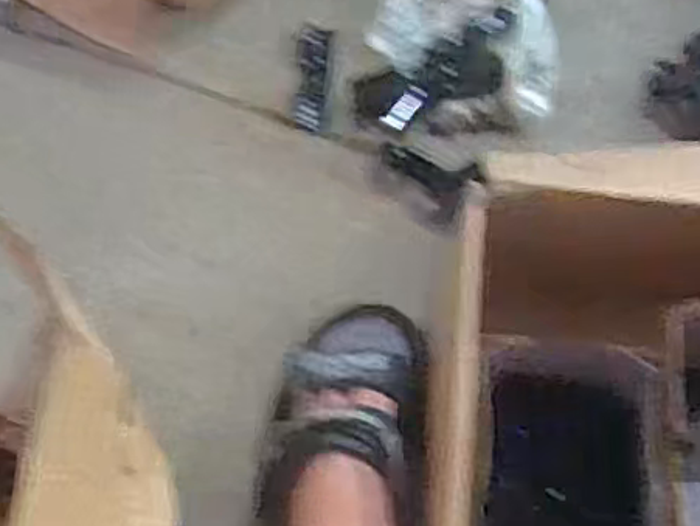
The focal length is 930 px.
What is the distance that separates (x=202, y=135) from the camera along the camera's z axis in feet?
2.765

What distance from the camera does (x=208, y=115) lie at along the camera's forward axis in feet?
2.791

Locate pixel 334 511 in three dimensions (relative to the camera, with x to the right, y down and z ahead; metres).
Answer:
(-0.009, 0.151, 0.578)

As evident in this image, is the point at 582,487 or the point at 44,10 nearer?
the point at 582,487

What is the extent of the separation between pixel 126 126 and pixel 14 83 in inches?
4.95

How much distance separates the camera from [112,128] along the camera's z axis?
86.0 cm

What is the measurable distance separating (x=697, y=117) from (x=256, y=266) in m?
0.453

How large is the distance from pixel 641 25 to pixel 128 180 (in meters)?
0.536

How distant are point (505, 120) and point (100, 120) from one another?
37.7 centimetres

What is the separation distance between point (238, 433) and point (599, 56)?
1.786 feet

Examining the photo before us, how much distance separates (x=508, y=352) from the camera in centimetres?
62.5

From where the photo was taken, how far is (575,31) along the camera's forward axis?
96.3 centimetres

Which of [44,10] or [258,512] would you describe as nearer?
[258,512]

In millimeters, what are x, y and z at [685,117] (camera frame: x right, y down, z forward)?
(326, -142, 899)

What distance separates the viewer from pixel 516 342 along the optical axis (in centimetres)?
62.7

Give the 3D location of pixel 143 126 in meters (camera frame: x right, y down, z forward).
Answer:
(-0.189, -0.126, 0.854)

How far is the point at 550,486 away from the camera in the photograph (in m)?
0.649

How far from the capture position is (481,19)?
35.59 inches

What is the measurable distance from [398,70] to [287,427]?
1.312 feet

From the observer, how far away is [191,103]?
0.859 m
